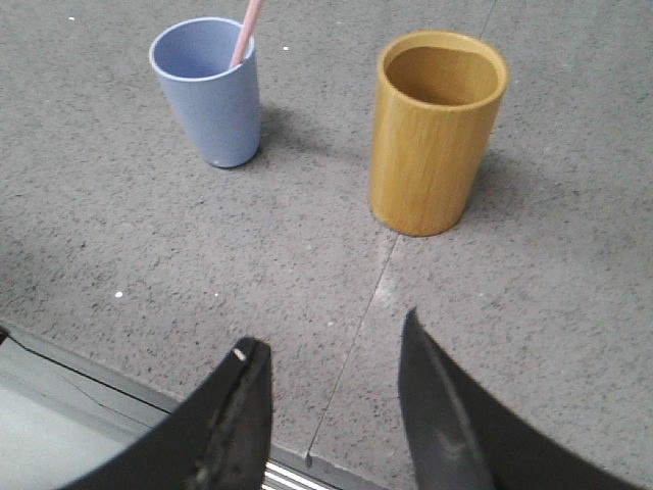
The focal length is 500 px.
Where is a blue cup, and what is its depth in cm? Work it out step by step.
Pixel: (211, 97)
Opposite edges: (175, 111), (256, 70)
Size in the image = sqrt((256 - 175)^2 + (111 - 70)^2) = 91 px
Physical size ≈ 7.1 cm
Distance = focal length * physical size / size in the image = 500 * 7.1 / 91 = 39.0 cm
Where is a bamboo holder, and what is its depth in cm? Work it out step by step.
Pixel: (441, 81)
Opposite edges: (390, 226), (455, 33)
Size in the image = sqrt((455 - 390)^2 + (226 - 33)^2) = 204 px
Physical size ≈ 14.7 cm
Distance = focal length * physical size / size in the image = 500 * 14.7 / 204 = 36.0 cm
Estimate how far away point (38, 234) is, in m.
0.417
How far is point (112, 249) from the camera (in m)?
0.406
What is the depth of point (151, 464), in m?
0.067
